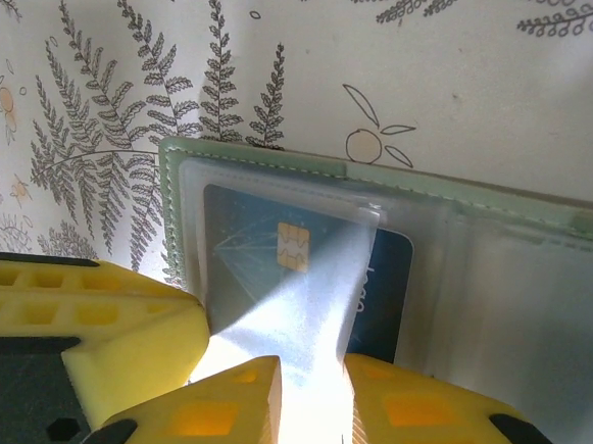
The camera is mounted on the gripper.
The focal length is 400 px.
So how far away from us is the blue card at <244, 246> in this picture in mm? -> 105 mm
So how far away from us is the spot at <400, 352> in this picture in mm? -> 86 mm
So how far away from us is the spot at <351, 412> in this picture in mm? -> 75 mm
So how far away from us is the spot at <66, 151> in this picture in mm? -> 164 mm
